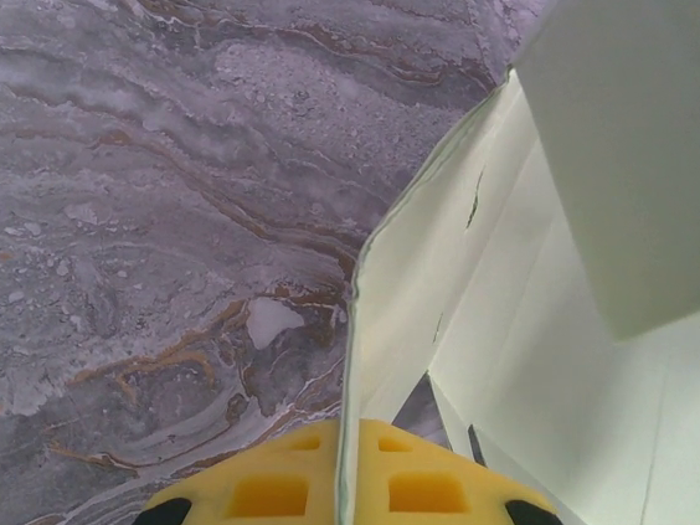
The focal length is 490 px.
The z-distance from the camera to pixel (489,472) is seven centimetres.
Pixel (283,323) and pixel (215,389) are three centimetres apart.
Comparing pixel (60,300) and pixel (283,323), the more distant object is pixel (283,323).
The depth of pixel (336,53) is twenty-five centimetres.
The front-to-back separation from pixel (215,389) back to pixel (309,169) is five centimetres.
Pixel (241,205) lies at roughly nineteen centimetres from the camera.
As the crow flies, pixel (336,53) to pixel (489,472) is twenty-three centimetres.
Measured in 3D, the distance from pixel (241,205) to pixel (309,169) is four centimetres.
